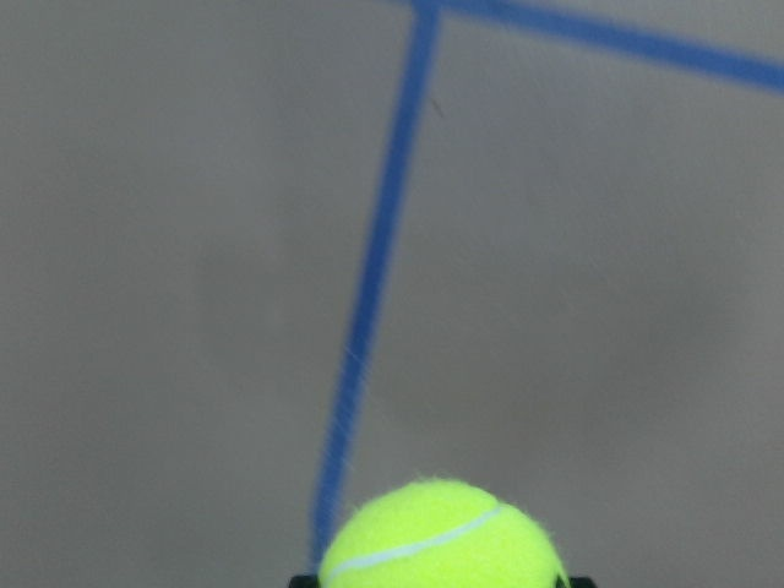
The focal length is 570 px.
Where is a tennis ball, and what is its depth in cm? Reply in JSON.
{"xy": [434, 533], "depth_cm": 13.3}
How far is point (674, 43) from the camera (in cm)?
22.1
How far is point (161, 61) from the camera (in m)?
0.231
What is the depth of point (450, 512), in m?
0.141
